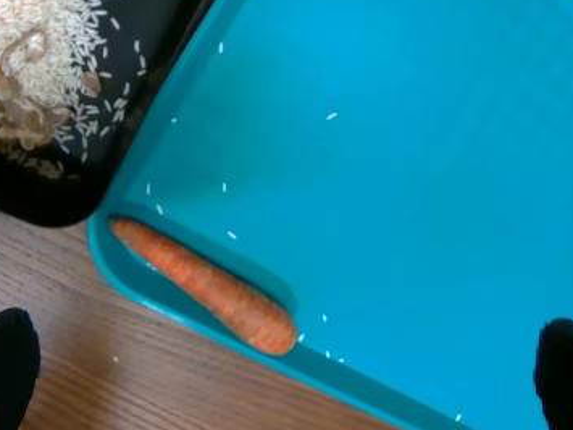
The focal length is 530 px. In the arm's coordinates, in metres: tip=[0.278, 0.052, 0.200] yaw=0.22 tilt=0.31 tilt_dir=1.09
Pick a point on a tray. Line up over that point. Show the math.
Tray: at (501, 170)
Where the gripper would land: (212, 135)
Offset right in the image: about 0.179 m
Offset up in the image: about -0.027 m
Image right, in the arm's axes = (cos(yaw), sin(yaw)) = (cos(0.22), sin(0.22)) = (0.976, 0.218)
Image up, in the arm's axes = (-sin(yaw), cos(yaw)) = (-0.218, 0.976)
Move = offset right * image right + offset up * image up = 0.179 * (0.976, 0.218) + (-0.027) * (-0.218, 0.976) = (0.181, 0.013) m
Goal = tip + move = (0.278, 0.052) + (0.181, 0.013) = (0.459, 0.065) m
Length of the move = sqrt(0.181^2 + 0.013^2) = 0.181 m
Lined up before the move (within 0.02 m)? 0.181 >= 0.02, so no
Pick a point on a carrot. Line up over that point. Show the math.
Carrot: at (246, 311)
Where the gripper would land: (212, 135)
Offset right in the image: about 0.014 m
Offset up in the image: about -0.096 m
Image right, in the arm's axes = (cos(yaw), sin(yaw)) = (cos(0.22), sin(0.22)) = (0.976, 0.218)
Image up, in the arm's axes = (-sin(yaw), cos(yaw)) = (-0.218, 0.976)
Move = offset right * image right + offset up * image up = 0.014 * (0.976, 0.218) + (-0.096) * (-0.218, 0.976) = (0.035, -0.091) m
Goal = tip + move = (0.278, 0.052) + (0.035, -0.091) = (0.313, -0.039) m
Length of the move = sqrt(0.035^2 + (-0.091)^2) = 0.097 m
Lined up before the move (within 0.02 m)? 0.097 >= 0.02, so no
